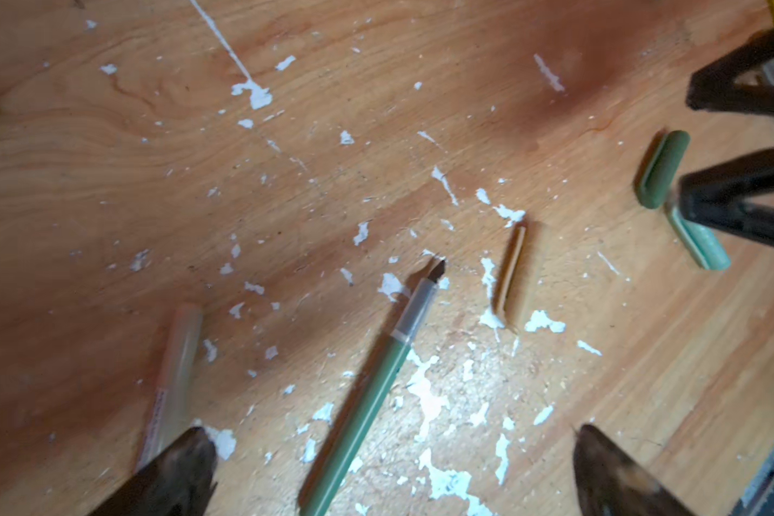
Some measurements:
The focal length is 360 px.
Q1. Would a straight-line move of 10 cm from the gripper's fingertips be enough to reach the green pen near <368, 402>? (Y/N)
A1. Y

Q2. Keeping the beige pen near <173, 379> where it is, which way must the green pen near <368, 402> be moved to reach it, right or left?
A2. left

